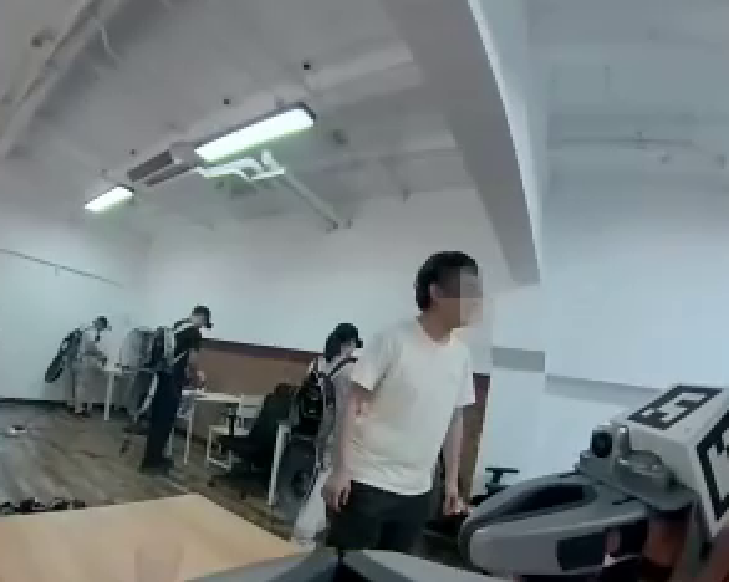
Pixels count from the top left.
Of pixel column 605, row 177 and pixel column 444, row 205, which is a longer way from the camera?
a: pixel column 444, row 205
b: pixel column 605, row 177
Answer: a: pixel column 444, row 205
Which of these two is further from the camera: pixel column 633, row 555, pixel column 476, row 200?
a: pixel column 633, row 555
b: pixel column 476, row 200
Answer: b: pixel column 476, row 200
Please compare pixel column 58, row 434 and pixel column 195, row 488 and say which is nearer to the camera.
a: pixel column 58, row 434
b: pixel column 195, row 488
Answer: b: pixel column 195, row 488
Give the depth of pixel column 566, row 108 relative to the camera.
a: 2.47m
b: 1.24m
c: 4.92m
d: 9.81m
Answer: a: 2.47m
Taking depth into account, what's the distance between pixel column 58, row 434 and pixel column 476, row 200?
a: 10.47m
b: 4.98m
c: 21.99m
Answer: b: 4.98m
